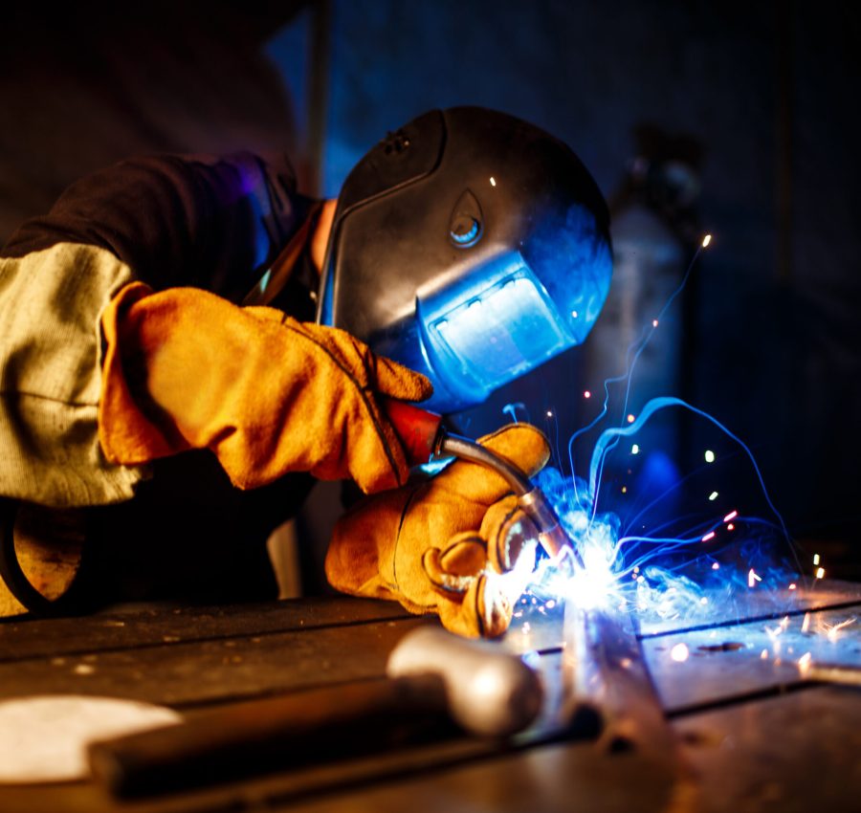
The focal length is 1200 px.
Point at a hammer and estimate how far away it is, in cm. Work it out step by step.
Location: (333, 718)
Endpoints: (92, 772), (532, 672)
Apparent size = √((532 - 92)² + (772 - 672)²) = 451 px
True size ≈ 24.9 cm
Distance = focal length × true size / apparent size = 1200 × 24.9 / 451 = 66.3 cm
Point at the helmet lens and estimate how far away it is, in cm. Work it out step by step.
Location: (495, 335)
Endpoints: (433, 367), (552, 306)
Apparent size = √((552 - 433)² + (367 - 306)²) = 134 px
True size ≈ 12.0 cm
Distance = focal length × true size / apparent size = 1200 × 12.0 / 134 = 107.5 cm
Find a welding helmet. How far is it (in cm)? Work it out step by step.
Location: (467, 251)
Endpoints: (349, 331), (585, 167)
Apparent size = √((585 - 349)² + (331 - 167)²) = 287 px
True size ≈ 26.2 cm
Distance = focal length × true size / apparent size = 1200 × 26.2 / 287 = 109.5 cm
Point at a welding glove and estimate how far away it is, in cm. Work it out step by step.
Location: (248, 389)
Endpoints: (104, 358), (391, 427)
Apparent size = √((391 - 104)² + (427 - 358)²) = 295 px
True size ≈ 20.8 cm
Distance = focal length × true size / apparent size = 1200 × 20.8 / 295 = 84.6 cm
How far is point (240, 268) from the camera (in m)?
1.15
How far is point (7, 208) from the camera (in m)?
1.46
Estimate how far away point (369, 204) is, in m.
1.13
